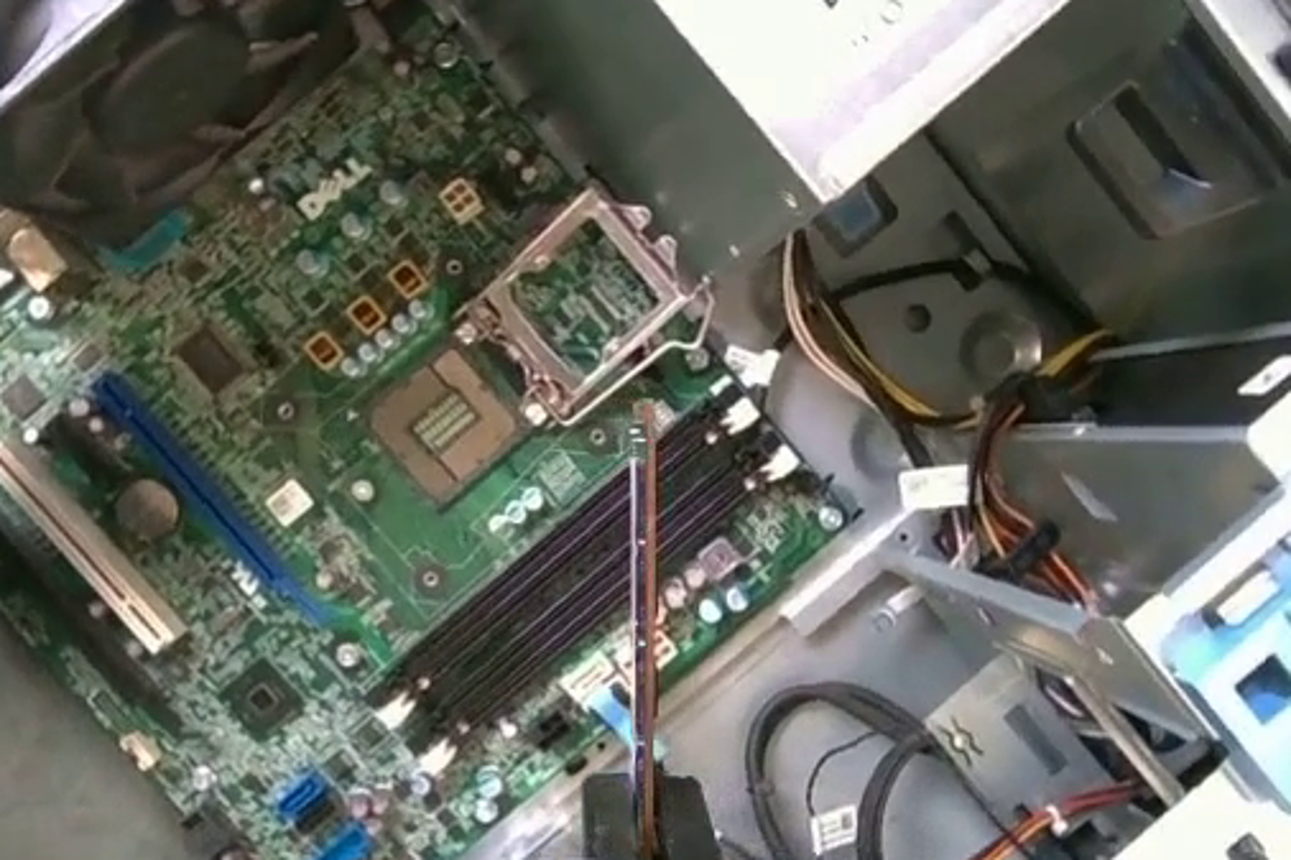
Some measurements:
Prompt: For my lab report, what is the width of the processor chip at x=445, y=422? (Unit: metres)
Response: The processor chip at x=445, y=422: about 0.039 metres.

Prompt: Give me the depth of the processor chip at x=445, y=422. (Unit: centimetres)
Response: The processor chip at x=445, y=422 sits about 34.1 centimetres away.

